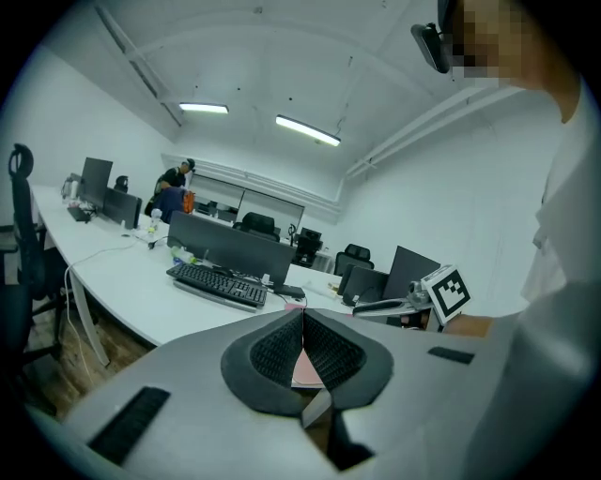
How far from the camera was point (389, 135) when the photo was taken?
6.947ft

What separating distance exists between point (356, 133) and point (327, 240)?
2.755 metres

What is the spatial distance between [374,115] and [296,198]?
8.304 ft

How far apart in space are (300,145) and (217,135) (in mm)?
2310

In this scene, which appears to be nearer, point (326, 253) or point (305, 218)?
point (326, 253)

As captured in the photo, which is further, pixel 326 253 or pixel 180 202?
pixel 326 253

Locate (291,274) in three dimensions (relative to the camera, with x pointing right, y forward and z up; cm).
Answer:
(-8.6, 114.2, -28.5)

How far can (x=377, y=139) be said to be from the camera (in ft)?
7.680

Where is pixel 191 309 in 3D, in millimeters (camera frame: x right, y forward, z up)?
(-376, 379, -239)

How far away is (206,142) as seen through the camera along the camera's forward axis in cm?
300.0

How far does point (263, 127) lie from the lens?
2.920 meters

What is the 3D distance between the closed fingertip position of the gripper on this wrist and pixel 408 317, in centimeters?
18.2

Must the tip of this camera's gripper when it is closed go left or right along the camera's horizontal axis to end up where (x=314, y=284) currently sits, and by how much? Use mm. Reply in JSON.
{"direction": "right", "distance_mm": 84}

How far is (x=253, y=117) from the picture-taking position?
258.9 cm

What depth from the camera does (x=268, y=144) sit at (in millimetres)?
3193

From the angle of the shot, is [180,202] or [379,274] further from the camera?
[180,202]

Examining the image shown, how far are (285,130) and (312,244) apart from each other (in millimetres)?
2784

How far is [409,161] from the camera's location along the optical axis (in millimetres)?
1800

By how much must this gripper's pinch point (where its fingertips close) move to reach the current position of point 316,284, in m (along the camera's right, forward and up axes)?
(0.108, 0.964, -0.298)

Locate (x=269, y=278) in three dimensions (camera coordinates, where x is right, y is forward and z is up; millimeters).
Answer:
(-192, 819, -235)

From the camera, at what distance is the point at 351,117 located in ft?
6.817

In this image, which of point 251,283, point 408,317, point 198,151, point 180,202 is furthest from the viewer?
point 198,151

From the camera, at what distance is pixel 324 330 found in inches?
3.22

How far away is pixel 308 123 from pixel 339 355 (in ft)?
11.749

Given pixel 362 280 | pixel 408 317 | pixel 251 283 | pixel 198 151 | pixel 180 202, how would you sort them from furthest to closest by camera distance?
pixel 198 151 > pixel 180 202 > pixel 362 280 > pixel 251 283 > pixel 408 317

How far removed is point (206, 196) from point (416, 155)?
4986 mm

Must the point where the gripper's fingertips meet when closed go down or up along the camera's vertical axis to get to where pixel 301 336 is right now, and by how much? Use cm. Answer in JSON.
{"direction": "down", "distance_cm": 2.3}
